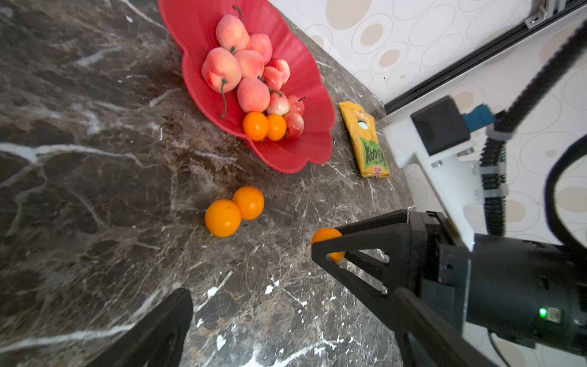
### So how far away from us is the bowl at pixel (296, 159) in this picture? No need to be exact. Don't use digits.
twenty-six centimetres

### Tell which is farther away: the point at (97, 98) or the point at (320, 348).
the point at (320, 348)

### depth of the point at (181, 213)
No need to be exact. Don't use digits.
nineteen centimetres

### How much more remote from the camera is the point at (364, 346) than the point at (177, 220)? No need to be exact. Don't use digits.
twelve centimetres

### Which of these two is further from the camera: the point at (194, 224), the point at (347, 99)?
the point at (347, 99)

